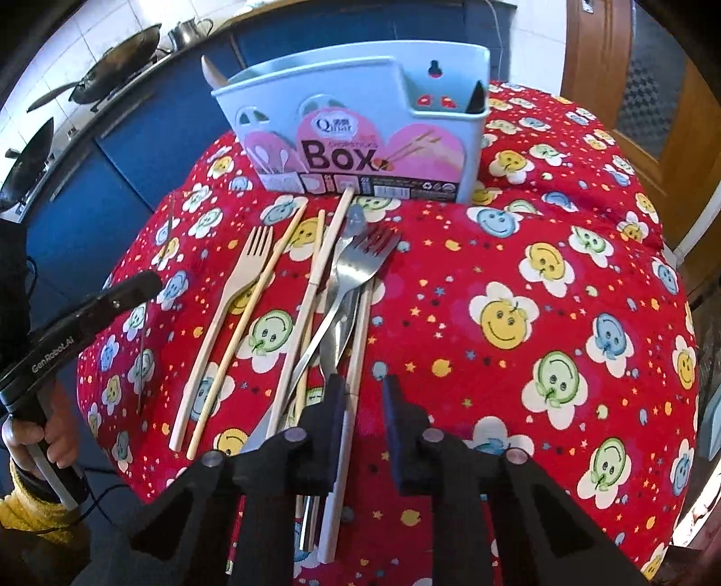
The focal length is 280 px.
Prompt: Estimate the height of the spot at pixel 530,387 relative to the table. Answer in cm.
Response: It's 0.0 centimetres up.

